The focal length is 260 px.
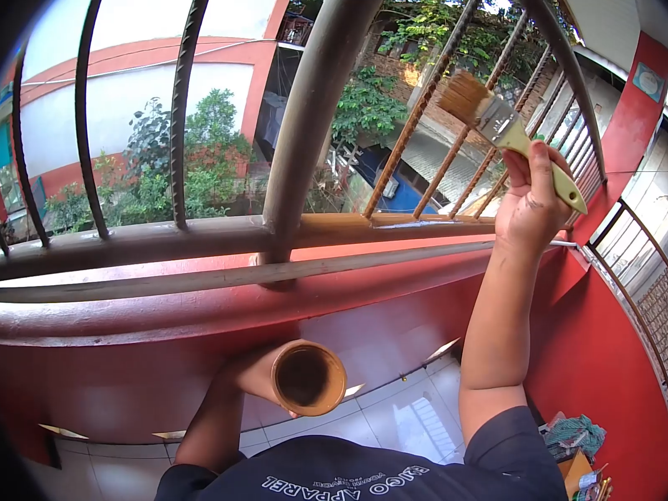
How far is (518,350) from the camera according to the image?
0.243 meters

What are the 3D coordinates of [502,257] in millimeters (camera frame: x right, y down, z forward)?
(179, 7, 234)

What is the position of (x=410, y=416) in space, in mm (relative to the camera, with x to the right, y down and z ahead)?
(506, 1141, 1443)

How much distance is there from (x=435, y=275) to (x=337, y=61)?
0.379 m

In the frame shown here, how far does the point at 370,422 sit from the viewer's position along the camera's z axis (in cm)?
127.8

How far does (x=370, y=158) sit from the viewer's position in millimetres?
7119

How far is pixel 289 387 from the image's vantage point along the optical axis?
1.002 feet

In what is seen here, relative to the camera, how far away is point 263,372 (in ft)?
0.946

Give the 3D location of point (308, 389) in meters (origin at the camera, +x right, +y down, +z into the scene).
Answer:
(-0.037, 0.186, 0.310)

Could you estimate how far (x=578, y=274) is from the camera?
0.970 metres

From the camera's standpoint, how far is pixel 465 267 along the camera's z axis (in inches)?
18.09

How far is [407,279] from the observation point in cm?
41.1

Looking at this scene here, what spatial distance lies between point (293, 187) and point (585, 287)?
1.928 m

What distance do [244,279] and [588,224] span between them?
1.988 metres

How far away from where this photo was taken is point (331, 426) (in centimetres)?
122.4

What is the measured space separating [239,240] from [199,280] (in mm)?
66

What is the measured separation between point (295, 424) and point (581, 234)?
7.175 feet
